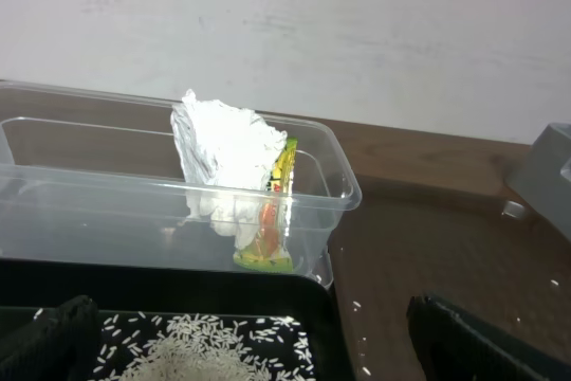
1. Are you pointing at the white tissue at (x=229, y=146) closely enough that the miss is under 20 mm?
no
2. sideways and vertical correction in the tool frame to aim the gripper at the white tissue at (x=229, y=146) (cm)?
Move 2.0 cm left and 2.9 cm down.
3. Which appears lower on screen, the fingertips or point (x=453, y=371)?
In the shot, point (x=453, y=371) appears lower than the fingertips.
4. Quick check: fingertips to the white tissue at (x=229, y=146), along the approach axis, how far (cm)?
About 22.8 cm along the axis.
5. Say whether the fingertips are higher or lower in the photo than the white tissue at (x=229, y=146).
The fingertips are lower in the photo.
